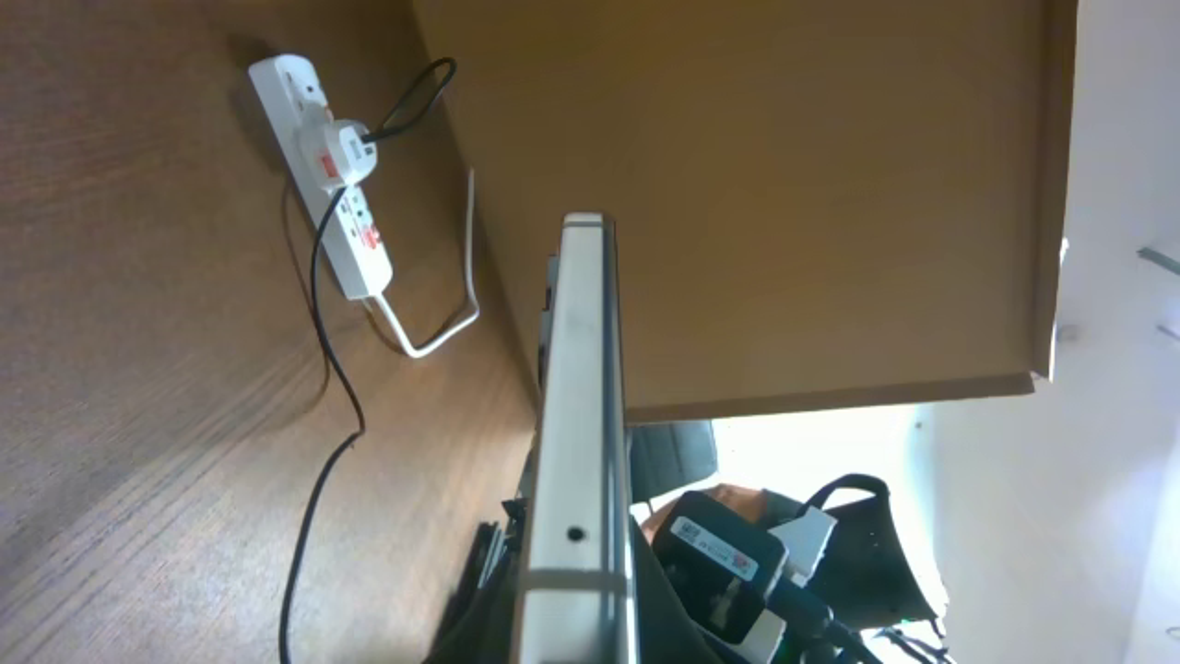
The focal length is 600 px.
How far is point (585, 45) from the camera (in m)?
0.789
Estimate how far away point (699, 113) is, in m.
0.802
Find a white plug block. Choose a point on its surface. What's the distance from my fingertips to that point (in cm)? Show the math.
Where the fingertips would meet: pixel (584, 545), depth ≈ 9.5 cm
White plug block: pixel (284, 76), depth ≈ 47.0 cm
Ahead = object depth - fingertip depth = 47.0 - 9.5 = 37.5 cm
Right of the fingertips ≈ -24.2 cm
Down from the fingertips ≈ -23.7 cm
Distance = √(ahead² + right² + down²) = √(37.5² + (-24.2)² + (-23.7)²) = 50.5 cm
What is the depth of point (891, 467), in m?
2.513
